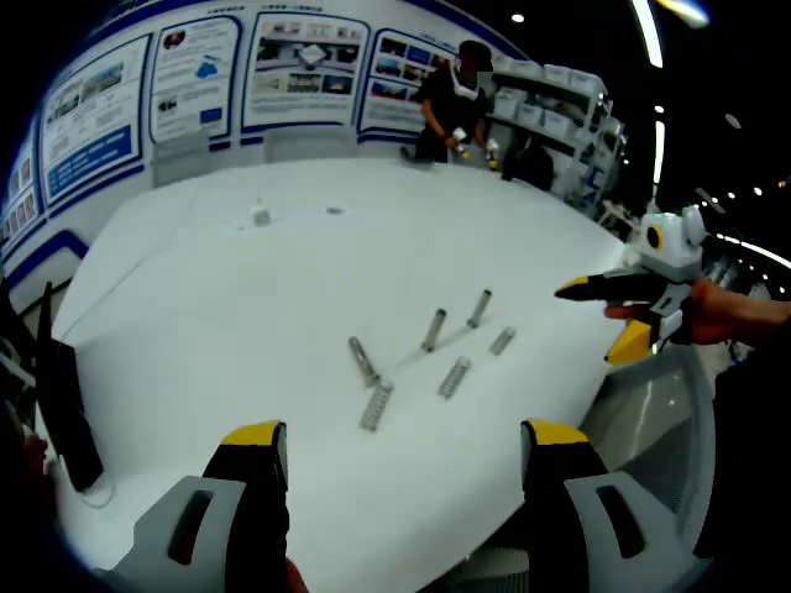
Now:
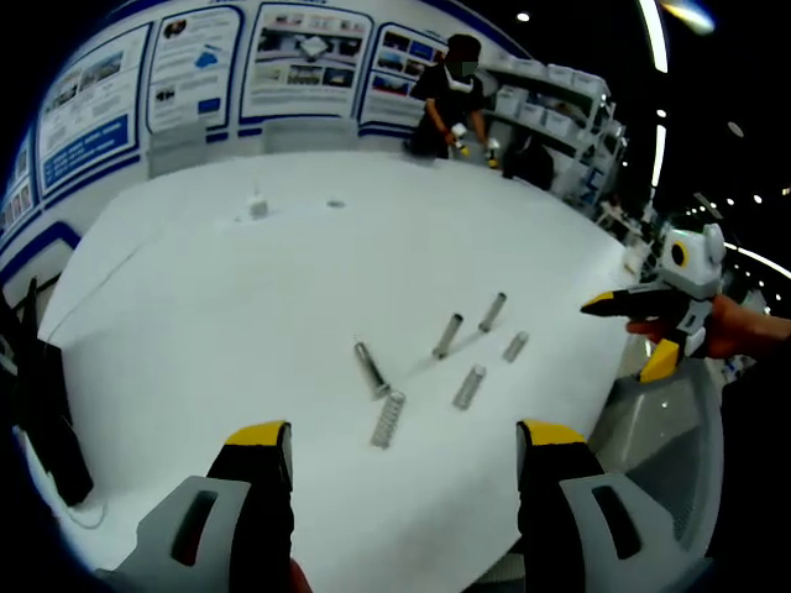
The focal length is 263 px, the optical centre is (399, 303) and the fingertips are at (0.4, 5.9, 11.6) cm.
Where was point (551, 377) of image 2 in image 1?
[538, 369]
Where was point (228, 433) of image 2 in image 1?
[225, 432]
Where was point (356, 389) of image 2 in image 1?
[348, 380]
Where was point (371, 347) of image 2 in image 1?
[364, 342]
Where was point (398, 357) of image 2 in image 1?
[389, 351]
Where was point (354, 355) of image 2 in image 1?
[347, 348]
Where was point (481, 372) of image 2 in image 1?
[466, 364]
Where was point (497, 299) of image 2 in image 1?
[483, 296]
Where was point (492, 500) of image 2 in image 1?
[475, 484]
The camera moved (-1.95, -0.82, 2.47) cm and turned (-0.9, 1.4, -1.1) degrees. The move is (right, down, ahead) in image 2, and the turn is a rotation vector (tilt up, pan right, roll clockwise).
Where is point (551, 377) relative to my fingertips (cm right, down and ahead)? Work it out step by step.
In image 1: (538, 369)
Lens distortion: too large to triangulate
Depth ≈ 28.9 cm
Right of the camera ≈ 19.7 cm
Down from the camera ≈ 9.6 cm
From the fingertips = (right, down, depth) - fingertips = (19.7, 9.6, 28.9) - (0.4, 5.9, 11.6) = (19.3, 3.7, 17.3) cm
If I closed now, would that point be between the fingertips? no
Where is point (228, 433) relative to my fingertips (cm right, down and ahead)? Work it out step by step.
In image 1: (225, 432)
Lens distortion: too large to triangulate
Depth ≈ 16.7 cm
Right of the camera ≈ -14.5 cm
Down from the camera ≈ 11.0 cm
From the fingertips = (right, down, depth) - fingertips = (-14.5, 11.0, 16.7) - (0.4, 5.9, 11.6) = (-14.9, 5.1, 5.1) cm
If I closed now, would that point be between the fingertips? no
